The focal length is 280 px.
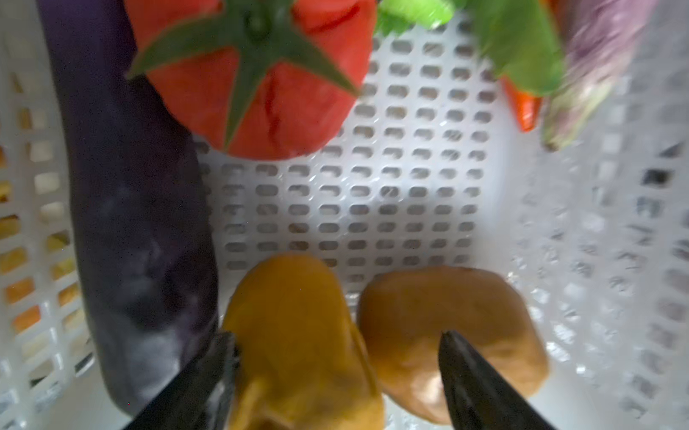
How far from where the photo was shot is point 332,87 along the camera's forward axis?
72 millimetres

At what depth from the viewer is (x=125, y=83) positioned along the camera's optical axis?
0.277ft

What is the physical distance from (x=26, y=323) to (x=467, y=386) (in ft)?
0.48

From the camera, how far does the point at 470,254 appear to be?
0.17 meters

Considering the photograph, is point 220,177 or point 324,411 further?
point 220,177

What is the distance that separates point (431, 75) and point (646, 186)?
0.09 metres

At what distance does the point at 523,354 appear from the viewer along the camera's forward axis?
114 millimetres

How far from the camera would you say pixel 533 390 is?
0.12m

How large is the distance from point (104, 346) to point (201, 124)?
0.09 meters

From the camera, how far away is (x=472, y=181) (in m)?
0.15

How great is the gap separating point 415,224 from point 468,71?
77 millimetres

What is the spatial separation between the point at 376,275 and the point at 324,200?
5.1 cm

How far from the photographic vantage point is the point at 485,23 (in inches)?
4.21

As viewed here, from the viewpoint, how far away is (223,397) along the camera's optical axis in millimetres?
91

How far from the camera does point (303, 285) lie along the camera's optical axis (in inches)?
4.14

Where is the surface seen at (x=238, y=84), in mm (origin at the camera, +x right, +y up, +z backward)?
(-26, 31, -68)

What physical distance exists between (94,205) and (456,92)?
0.15 m

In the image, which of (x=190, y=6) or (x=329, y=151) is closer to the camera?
(x=190, y=6)

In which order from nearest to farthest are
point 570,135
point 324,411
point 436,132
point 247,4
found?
point 247,4, point 324,411, point 570,135, point 436,132

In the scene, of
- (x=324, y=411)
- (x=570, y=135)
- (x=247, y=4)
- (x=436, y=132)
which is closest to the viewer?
(x=247, y=4)

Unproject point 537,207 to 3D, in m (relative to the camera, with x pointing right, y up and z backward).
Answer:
(0.096, 0.004, -0.143)

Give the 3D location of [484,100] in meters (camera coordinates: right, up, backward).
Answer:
(0.070, 0.054, -0.139)

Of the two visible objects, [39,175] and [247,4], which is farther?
[39,175]
